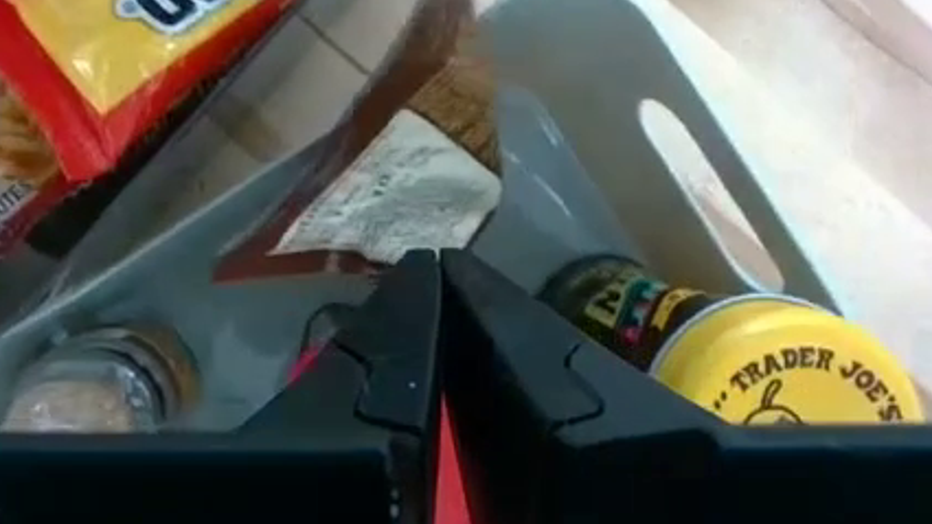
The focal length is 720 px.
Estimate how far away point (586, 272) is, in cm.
20.5
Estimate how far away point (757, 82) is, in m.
0.242
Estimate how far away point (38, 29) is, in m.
0.143
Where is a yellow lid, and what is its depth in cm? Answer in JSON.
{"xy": [770, 360], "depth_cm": 12.3}
